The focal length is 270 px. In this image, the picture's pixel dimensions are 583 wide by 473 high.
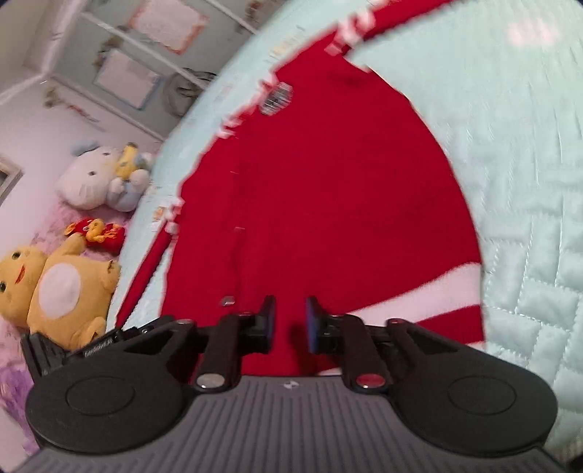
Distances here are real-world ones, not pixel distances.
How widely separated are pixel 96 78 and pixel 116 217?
1.67 m

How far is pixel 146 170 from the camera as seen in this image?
4.451ft

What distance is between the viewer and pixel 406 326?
86 millimetres

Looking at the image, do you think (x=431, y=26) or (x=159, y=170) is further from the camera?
(x=159, y=170)

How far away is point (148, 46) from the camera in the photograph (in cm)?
167.8

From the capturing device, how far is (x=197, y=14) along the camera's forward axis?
1.57 metres

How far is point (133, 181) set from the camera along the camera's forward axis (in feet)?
4.21

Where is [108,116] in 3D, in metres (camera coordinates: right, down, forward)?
(-1.748, -1.153, 1.943)

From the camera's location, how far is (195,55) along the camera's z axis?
6.099 ft

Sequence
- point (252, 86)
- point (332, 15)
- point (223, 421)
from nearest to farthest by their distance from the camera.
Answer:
point (223, 421)
point (332, 15)
point (252, 86)

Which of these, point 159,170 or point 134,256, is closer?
point 134,256

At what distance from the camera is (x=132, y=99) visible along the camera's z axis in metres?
2.01

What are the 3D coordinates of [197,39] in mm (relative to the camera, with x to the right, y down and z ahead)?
(-809, -1700, 1750)

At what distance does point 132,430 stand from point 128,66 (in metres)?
2.76

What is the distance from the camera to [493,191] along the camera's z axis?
0.364ft

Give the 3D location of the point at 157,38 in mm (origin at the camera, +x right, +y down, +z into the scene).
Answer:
(-1166, -1732, 1647)

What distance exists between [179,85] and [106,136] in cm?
79.9

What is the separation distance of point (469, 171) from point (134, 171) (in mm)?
1563

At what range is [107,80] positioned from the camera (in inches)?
70.13

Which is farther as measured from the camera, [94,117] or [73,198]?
[94,117]

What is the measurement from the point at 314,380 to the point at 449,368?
3.6 cm

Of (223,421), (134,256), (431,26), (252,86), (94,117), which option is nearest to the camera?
(223,421)

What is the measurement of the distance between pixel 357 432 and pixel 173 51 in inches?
103.48
